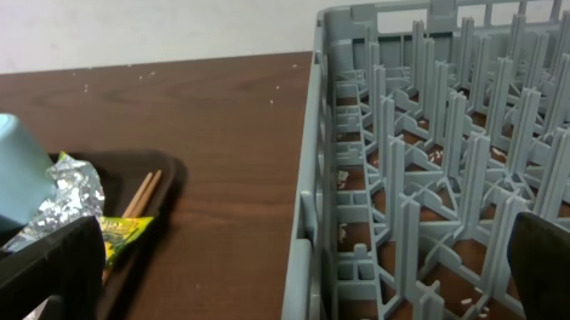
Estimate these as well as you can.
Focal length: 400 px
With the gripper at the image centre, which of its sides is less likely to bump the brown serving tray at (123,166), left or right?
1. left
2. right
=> 2
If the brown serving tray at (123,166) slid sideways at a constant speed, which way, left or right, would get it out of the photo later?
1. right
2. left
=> 1
